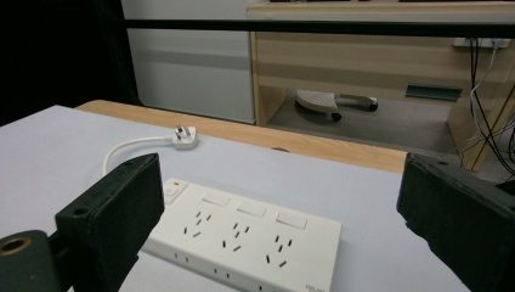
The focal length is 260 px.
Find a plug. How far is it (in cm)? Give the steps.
Pixel: (185, 140)
Opposite edges: (171, 137), (196, 137)
Size in the image = 196 - 171 = 25 px
Physical size ≈ 4.0 cm
Depth = focal length · physical size / size in the image = 260 · 4.0 / 25 = 41.6 cm
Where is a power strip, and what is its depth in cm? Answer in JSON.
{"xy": [253, 243], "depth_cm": 24.4}
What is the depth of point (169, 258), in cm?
25.4
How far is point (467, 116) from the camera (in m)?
1.451
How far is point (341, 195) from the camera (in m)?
0.329
